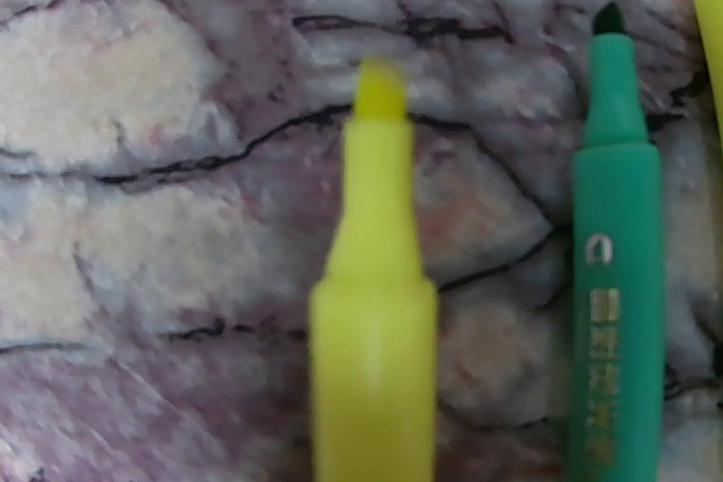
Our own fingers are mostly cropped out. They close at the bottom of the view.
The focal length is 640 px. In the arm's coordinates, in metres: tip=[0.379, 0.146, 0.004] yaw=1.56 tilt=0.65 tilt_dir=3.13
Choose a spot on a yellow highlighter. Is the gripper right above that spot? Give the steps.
Yellow highlighter: at (372, 279)
Where the gripper would land: (393, 479)
Gap right in the picture ≈ -0.003 m
Gap up in the picture ≈ 0.032 m
Picture right, in the arm's axes = (cos(yaw), sin(yaw)) = (cos(1.56), sin(1.56)) = (0.011, 1.000)
Picture up, in the arm's axes = (-sin(yaw), cos(yaw)) = (-1.000, 0.011)
Move = gap right × picture right + gap up × picture up = -0.003 × (0.011, 1.000) + 0.032 × (-1.000, 0.011) = (-0.032, -0.003) m
Target = tip + move = (0.379, 0.146) + (-0.032, -0.003) = (0.347, 0.143) m
Distance to move = √((-0.032)² + (-0.003)²) = 0.032 m
Lined up (within 0.02 m)? 0.032 ≥ 0.02, so no
